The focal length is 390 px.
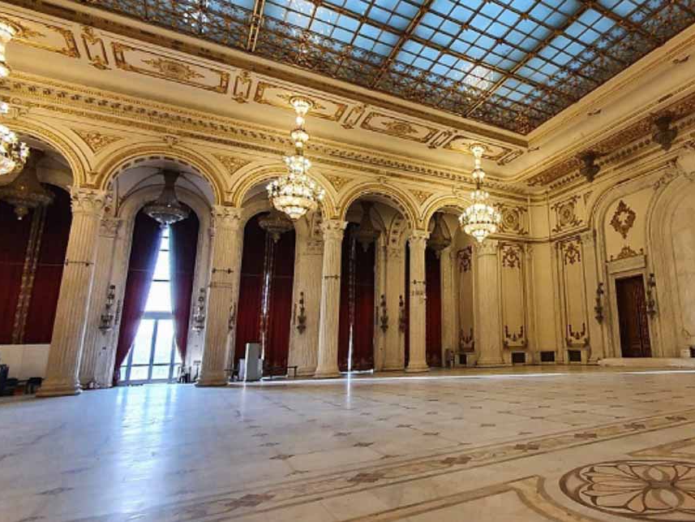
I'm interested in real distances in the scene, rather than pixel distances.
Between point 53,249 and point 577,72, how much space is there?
488 inches

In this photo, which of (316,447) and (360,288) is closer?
(316,447)

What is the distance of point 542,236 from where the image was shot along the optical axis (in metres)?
12.0

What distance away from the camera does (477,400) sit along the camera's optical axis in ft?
14.0

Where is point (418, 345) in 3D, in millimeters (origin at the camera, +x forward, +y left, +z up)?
(9760, -1780, -2124)

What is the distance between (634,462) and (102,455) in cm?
296

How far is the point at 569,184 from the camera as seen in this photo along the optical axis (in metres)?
11.4

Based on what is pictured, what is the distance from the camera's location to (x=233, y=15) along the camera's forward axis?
656cm

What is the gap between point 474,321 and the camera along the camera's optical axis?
11979mm

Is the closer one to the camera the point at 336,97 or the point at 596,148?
the point at 336,97

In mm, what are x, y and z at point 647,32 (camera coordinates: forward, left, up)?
(6829, -5304, 4028)

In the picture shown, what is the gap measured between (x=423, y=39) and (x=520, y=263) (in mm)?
7325

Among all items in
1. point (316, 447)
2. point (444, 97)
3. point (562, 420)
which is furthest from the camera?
point (444, 97)

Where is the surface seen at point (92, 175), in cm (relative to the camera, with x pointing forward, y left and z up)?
(756, 496, 166)

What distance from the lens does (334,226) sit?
9.37 m

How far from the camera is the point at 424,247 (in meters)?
10.4

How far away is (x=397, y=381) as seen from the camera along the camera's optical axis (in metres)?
7.21

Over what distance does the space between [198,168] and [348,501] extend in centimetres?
815

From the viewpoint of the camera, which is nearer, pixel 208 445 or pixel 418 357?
pixel 208 445

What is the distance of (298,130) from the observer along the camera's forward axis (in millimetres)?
7632

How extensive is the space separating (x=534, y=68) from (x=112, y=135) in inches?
344

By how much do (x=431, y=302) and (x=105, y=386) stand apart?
9.39 m

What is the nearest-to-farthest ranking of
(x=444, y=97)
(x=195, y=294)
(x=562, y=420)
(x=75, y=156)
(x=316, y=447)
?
(x=316, y=447)
(x=562, y=420)
(x=75, y=156)
(x=444, y=97)
(x=195, y=294)
